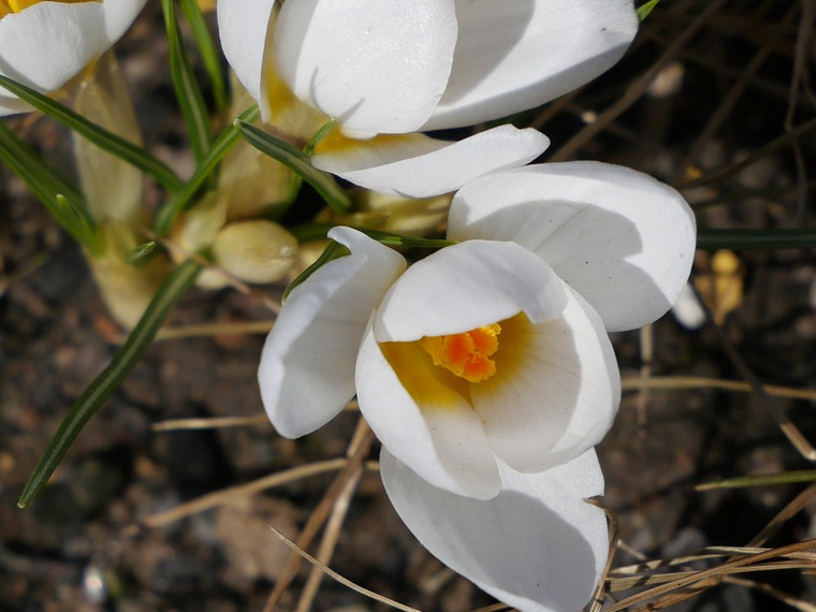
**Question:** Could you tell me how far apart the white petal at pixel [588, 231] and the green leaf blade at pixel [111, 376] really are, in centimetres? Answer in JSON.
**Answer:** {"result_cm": 5.6}

